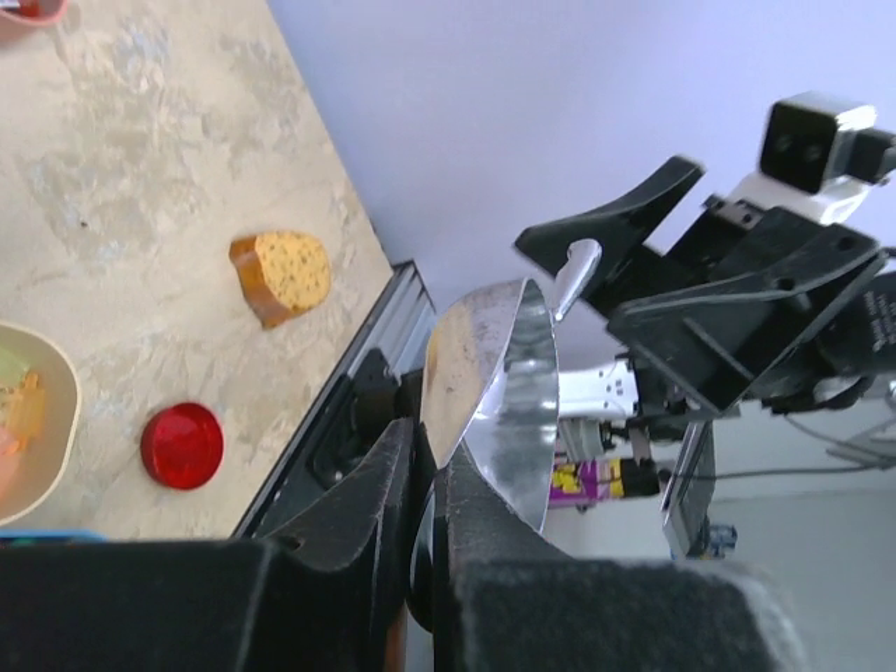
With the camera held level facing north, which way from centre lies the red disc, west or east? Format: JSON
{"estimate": "west"}

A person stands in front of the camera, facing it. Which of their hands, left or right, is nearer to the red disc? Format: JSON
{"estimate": "right"}

